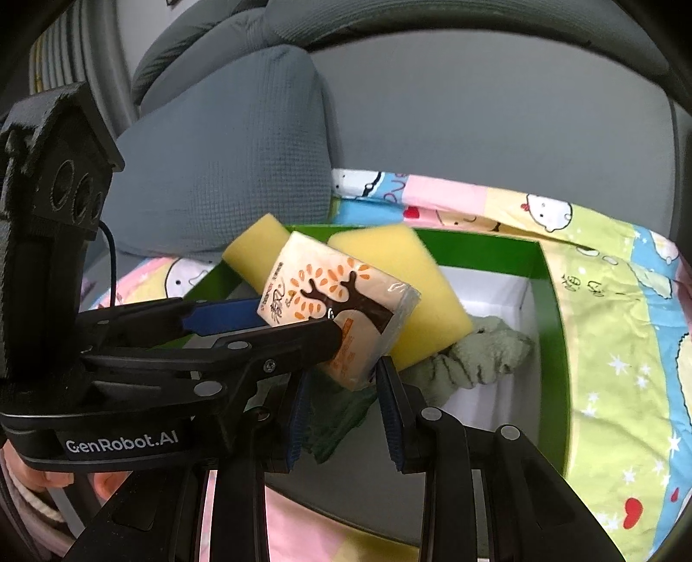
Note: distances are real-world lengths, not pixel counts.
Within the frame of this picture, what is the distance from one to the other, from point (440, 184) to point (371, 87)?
201mm

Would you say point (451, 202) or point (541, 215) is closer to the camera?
point (541, 215)

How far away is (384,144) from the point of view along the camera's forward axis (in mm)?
382

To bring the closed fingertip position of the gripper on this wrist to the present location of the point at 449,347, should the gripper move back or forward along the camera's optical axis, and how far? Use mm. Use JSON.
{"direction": "forward", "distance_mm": 35}

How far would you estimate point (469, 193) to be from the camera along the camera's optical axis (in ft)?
1.08

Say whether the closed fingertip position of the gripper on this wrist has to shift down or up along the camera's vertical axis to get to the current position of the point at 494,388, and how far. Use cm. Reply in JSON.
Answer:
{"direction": "down", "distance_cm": 2.8}

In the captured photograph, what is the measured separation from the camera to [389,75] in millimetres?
311

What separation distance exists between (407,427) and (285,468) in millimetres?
39

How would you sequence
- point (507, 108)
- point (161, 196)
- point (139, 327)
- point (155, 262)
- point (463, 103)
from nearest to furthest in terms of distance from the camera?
point (139, 327)
point (507, 108)
point (463, 103)
point (161, 196)
point (155, 262)

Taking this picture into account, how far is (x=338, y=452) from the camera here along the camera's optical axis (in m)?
0.15

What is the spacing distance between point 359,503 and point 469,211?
35.9 centimetres

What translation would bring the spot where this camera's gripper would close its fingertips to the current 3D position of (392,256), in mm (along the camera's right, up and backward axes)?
(30, 62, -42)

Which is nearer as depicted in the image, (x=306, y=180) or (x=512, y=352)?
(x=512, y=352)

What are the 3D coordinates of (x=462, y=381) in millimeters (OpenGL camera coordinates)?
(78, -57, -157)

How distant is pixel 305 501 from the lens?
0.13m

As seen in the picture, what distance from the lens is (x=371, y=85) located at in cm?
33.6

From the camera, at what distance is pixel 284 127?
292 mm

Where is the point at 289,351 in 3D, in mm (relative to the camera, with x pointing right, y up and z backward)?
(-20, -21, -95)

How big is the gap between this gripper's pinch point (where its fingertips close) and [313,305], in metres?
0.04

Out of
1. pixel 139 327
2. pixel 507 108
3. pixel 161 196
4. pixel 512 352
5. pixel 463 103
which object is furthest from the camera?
pixel 161 196

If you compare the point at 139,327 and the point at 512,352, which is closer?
the point at 139,327

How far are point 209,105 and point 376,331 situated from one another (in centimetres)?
44.2

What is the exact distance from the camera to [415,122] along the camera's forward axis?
0.34 meters

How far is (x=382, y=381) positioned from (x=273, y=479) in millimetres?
112

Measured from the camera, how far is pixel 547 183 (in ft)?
0.88

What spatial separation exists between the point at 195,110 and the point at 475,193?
0.47m

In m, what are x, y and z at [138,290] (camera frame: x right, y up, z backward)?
(-0.348, 0.008, -0.352)
